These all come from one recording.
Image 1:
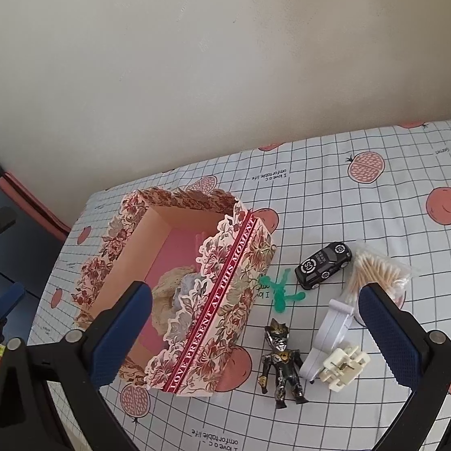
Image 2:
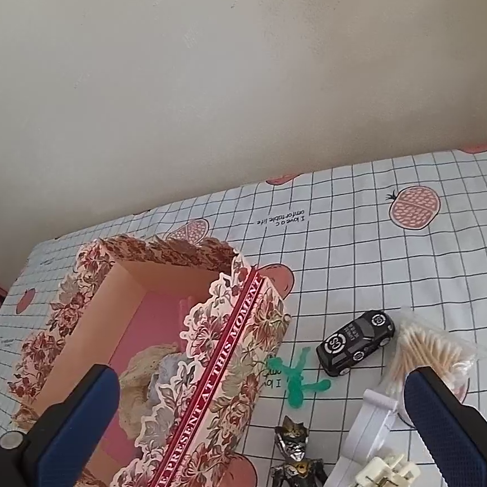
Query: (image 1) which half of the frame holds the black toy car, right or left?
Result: right
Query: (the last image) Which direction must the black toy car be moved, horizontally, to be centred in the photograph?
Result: left
